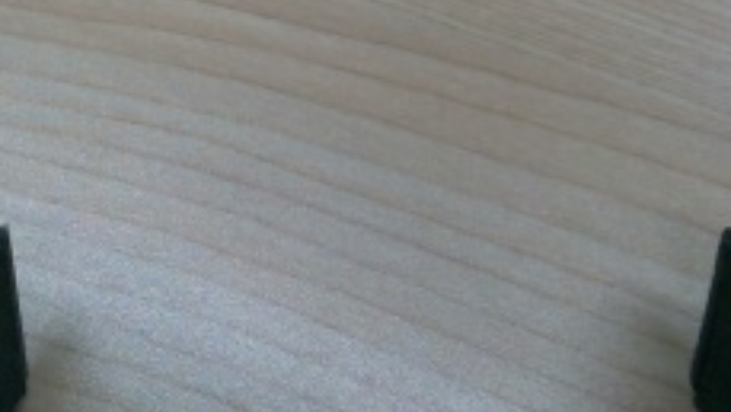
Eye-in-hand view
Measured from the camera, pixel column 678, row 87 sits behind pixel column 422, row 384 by twenty-seven millimetres.
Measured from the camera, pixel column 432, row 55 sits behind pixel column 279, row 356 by twenty-six millimetres.
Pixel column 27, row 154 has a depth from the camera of one hundred five millimetres.
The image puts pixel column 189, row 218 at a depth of one hundred three millimetres.
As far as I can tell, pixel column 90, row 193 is one hundred three millimetres from the camera.
